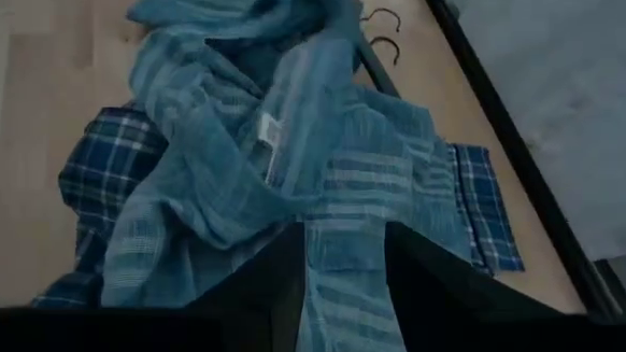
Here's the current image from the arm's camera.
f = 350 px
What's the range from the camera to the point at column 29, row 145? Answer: 0.351 m, roughly.
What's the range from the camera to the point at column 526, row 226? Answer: 0.445 m, roughly.
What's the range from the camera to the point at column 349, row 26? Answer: 0.339 m, roughly.
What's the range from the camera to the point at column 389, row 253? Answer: 0.095 m, roughly.
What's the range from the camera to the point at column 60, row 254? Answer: 0.313 m, roughly.
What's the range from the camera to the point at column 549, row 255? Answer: 0.433 m, roughly.
